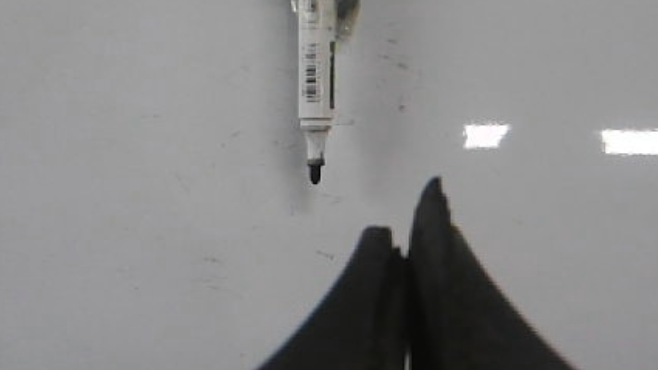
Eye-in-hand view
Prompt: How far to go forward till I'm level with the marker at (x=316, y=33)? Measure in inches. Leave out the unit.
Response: 7.9

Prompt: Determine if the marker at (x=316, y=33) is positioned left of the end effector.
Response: Yes

